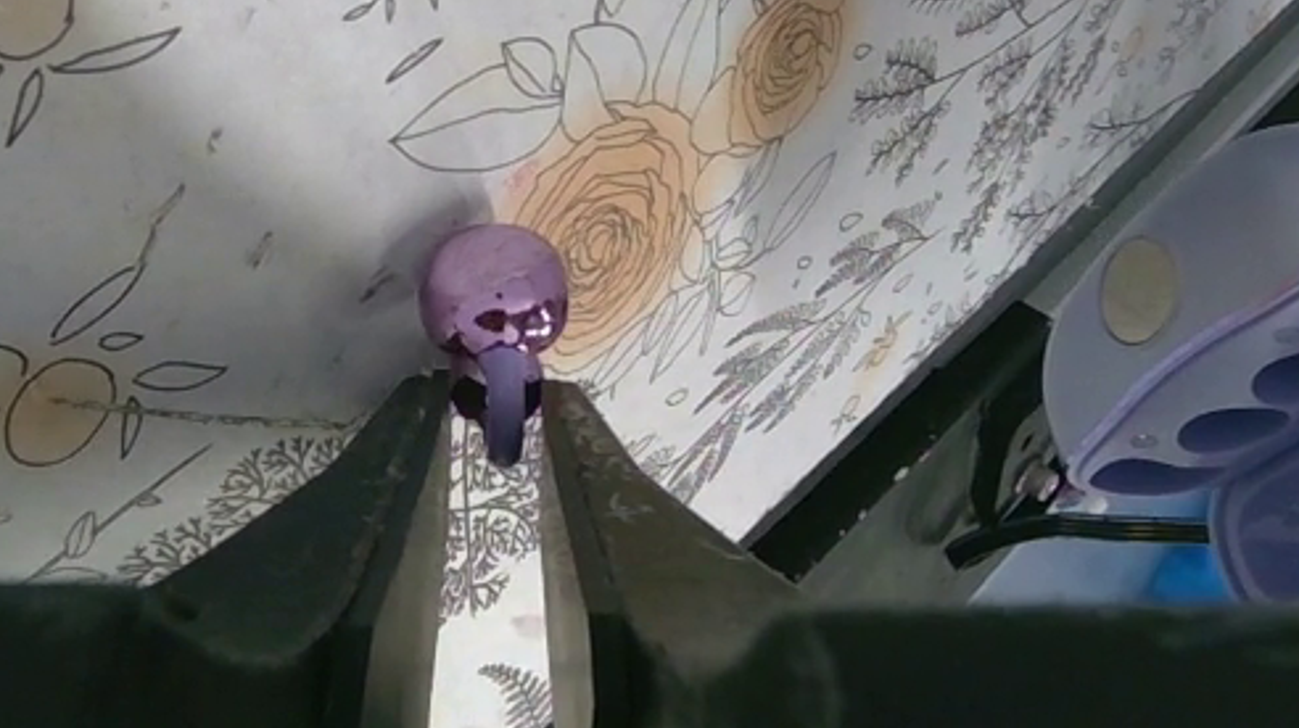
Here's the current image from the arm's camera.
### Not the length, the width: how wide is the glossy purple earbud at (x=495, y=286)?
~1.5 cm

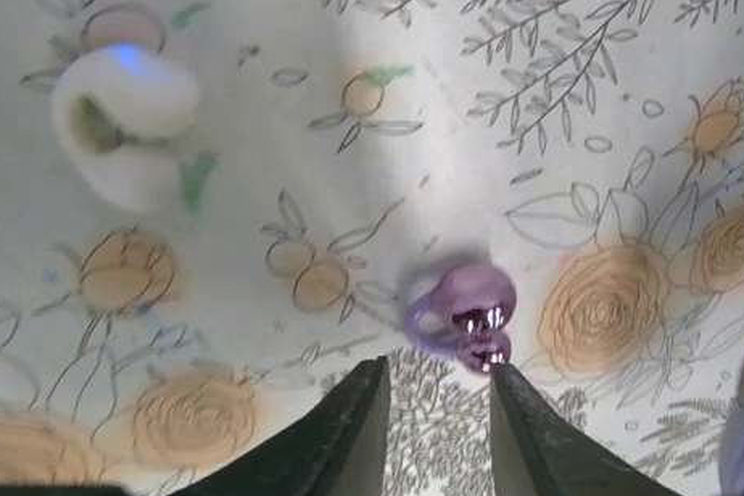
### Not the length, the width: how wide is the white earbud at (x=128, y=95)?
~2.1 cm

